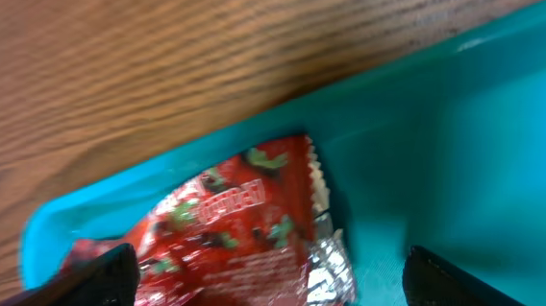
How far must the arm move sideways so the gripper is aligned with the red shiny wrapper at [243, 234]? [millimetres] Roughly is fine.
left: 8 millimeters

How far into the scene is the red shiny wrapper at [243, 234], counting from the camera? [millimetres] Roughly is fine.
roughly 104 millimeters

